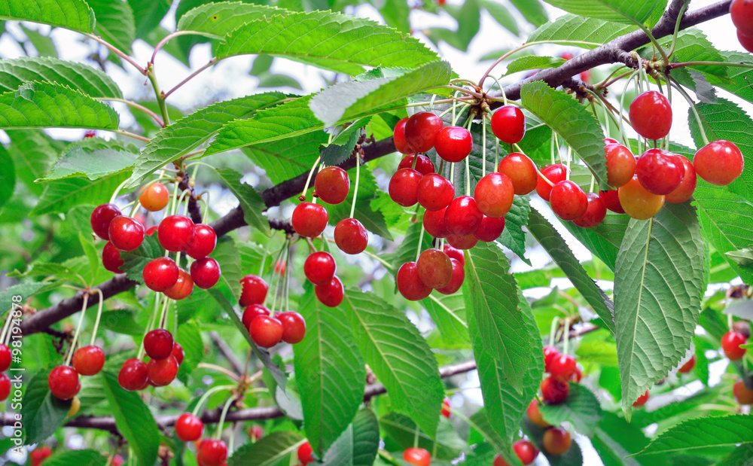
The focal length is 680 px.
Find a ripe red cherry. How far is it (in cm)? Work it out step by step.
Position in the image: (719, 162)
Opposite edges: (693, 163), (744, 162)
Size in the image = √((744 − 693)² + (163 − 162)²) = 51 px
Actual size ≈ 2.0 cm
Depth = focal length × actual size ÷ size in the image = 680 × 2.0 ÷ 51 = 26.7 cm
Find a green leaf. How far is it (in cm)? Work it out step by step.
Position in the image: (327, 41)
Opposite edges: (227, 35), (435, 53)
Size in the image = √((435 − 227)² + (53 − 35)²) = 209 px
Actual size ≈ 10.0 cm
Depth = focal length × actual size ÷ size in the image = 680 × 10.0 ÷ 209 = 32.5 cm
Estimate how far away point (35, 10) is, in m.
0.35
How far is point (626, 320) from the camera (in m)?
0.28
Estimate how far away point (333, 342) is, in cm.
41.9
